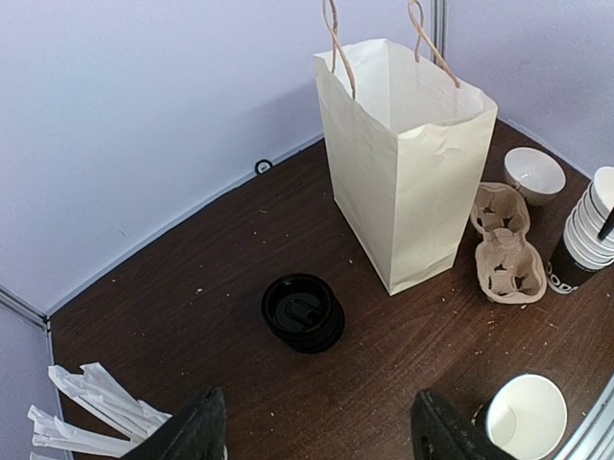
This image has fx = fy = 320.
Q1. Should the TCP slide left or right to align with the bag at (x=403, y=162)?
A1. Right

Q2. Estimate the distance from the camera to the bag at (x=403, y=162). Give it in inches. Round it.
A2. 10 inches

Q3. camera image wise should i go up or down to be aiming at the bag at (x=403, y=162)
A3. Up

